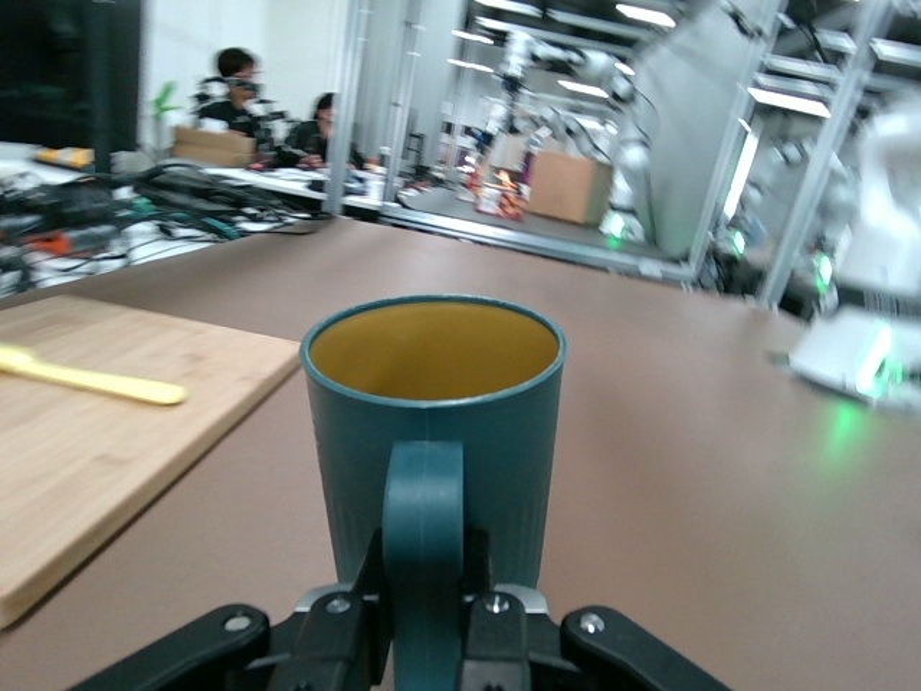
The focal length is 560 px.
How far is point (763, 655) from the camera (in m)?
0.28
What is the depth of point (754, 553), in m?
0.36
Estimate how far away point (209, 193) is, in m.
1.12
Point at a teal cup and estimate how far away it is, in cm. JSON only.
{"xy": [433, 389], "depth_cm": 19.7}
